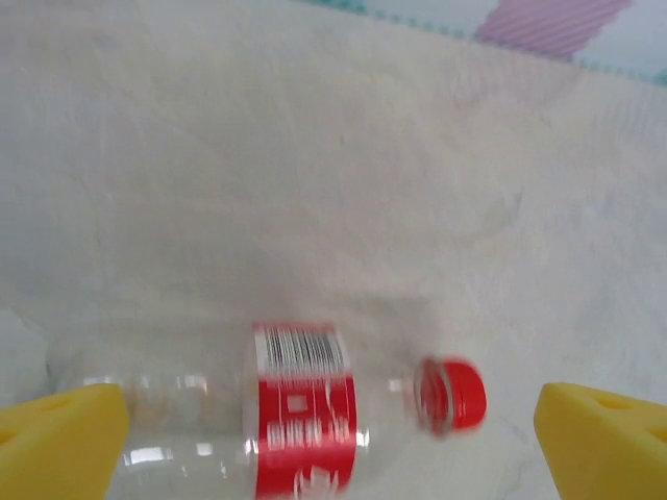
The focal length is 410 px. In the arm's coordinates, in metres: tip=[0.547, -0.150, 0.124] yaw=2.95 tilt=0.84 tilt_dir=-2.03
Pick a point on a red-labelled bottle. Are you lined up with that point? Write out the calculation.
Red-labelled bottle: pixel (302, 411)
Going straight down, the gripper lands at: (297, 404)
Offset right in the picture ≈ 0.001 m
Offset up in the picture ≈ -0.002 m
Picture right, in the arm's axes = (cos(yaw), sin(yaw)) = (cos(2.95), sin(2.95)) = (-0.982, 0.190)
Picture up, in the arm's axes = (-sin(yaw), cos(yaw)) = (-0.190, -0.982)
Move = offset right × picture right + offset up × picture up = 0.001 × (-0.982, 0.190) + (-0.002) × (-0.190, -0.982) = (-0.001, 0.002) m
Target = tip + move = (0.547, -0.150) + (-0.001, 0.002) = (0.546, -0.148) m
Distance to move = √((-0.001)² + 0.002²) = 0.002 m
Lined up (within 0.02 m)? 0.002 < 0.02, so yes
